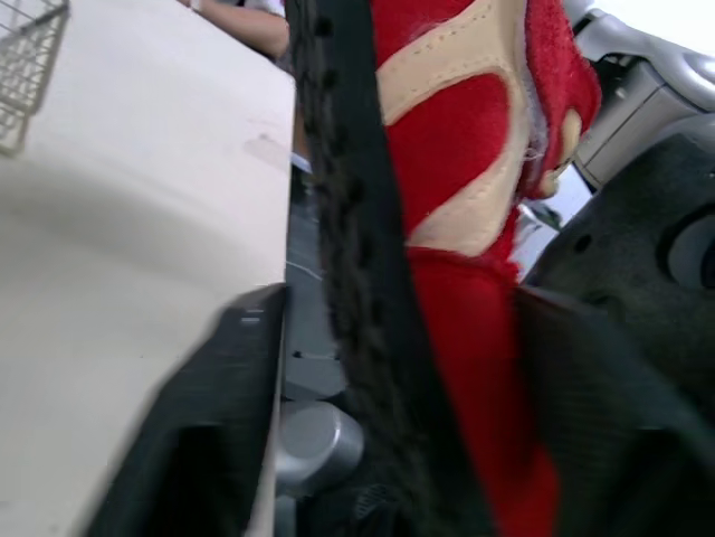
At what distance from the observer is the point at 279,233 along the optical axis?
1.414 feet

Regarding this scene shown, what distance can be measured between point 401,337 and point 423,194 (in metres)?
0.03

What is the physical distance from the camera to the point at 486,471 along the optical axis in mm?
78

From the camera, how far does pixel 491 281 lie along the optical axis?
0.09 m

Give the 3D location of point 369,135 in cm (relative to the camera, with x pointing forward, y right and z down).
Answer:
(7.9, 0.2, -2.3)

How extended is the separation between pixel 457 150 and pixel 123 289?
0.26 meters

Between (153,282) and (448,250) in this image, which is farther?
(153,282)

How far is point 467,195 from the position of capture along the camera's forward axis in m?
0.09

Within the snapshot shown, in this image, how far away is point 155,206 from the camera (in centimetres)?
34.6

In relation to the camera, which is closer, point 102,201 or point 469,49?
point 469,49

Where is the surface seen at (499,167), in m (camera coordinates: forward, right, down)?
(0.090, 0.029, -0.020)

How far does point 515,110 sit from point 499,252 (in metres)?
0.03

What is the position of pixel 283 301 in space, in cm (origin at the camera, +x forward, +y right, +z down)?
(9.4, -1.6, 0.7)

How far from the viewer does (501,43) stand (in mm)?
88

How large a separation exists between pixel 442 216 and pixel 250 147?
455mm

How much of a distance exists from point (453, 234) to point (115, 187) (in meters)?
0.32

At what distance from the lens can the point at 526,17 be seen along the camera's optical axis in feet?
0.30

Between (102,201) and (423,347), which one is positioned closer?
(423,347)

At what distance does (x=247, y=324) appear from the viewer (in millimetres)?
79

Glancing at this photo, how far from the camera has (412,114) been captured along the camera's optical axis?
8.6 centimetres

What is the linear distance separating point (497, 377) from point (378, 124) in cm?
5.1
